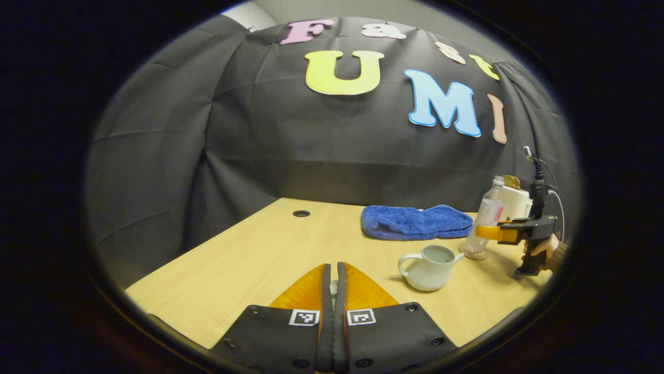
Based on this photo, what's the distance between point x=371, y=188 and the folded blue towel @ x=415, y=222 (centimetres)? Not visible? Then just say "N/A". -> About 25.7 centimetres
